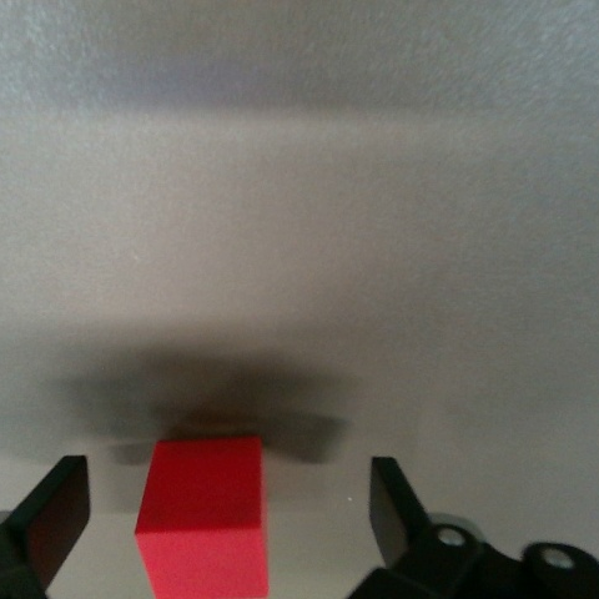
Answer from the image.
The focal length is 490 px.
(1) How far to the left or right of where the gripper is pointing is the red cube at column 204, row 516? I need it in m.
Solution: Should be 0.004 m left.
